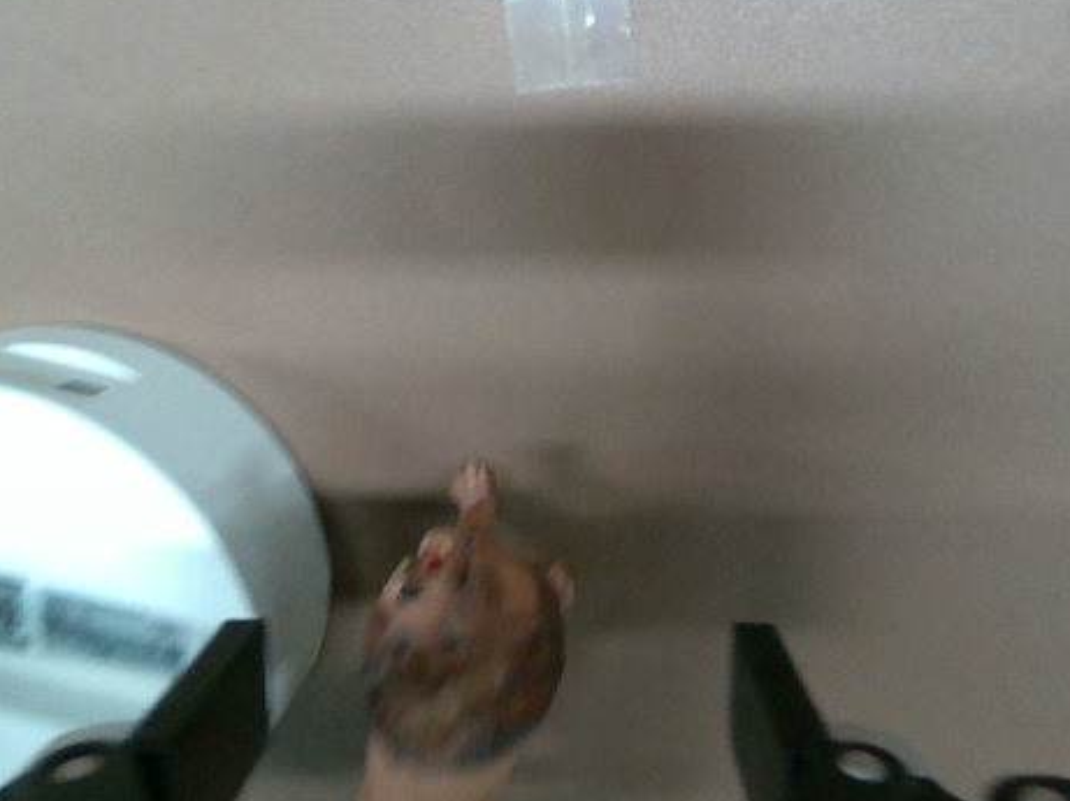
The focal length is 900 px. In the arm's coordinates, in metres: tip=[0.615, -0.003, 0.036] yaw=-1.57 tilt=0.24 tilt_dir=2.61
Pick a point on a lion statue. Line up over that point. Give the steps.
Lion statue: pixel (467, 676)
Going straight down, the gripper lands at: (500, 652)
Gap right in the picture ≈ -0.002 m
Gap up in the picture ≈ 0.009 m, after correcting for the viewing angle (in raw pixels, the point is below the landing spot)
Picture right, in the arm's axes = (cos(yaw), sin(yaw)) = (cos(-1.57), sin(-1.57)) = (0.001, -1.000)
Picture up, in the arm's axes = (-sin(yaw), cos(yaw)) = (1.000, 0.001)
Move = gap right × picture right + gap up × picture up = -0.002 × (0.001, -1.000) + 0.009 × (1.000, 0.001) = (0.009, 0.002) m
Goal = tip + move = (0.615, -0.003) + (0.009, 0.002) = (0.624, -0.001) m
Length of the move = √(0.009² + 0.002²) = 0.009 m
Lined up before moving (within 0.02 m)? 0.009 < 0.02, so yes
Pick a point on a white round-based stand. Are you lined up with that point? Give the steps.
White round-based stand: pixel (52, 546)
Going straight down, the gripper lands at: (500, 652)
Gap right in the picture ≈ -0.098 m
Gap up in the picture ≈ 0.007 m
Picture right, in the arm's axes = (cos(yaw), sin(yaw)) = (cos(-1.57), sin(-1.57)) = (0.001, -1.000)
Picture up, in the arm's axes = (-sin(yaw), cos(yaw)) = (1.000, 0.001)
Move = gap right × picture right + gap up × picture up = -0.098 × (0.001, -1.000) + 0.007 × (1.000, 0.001) = (0.007, 0.098) m
Goal = tip + move = (0.615, -0.003) + (0.007, 0.098) = (0.622, 0.095) m
Length of the move = √(0.007² + 0.098²) = 0.098 m
Lined up (within 0.02 m)? 0.098 ≥ 0.02, so no
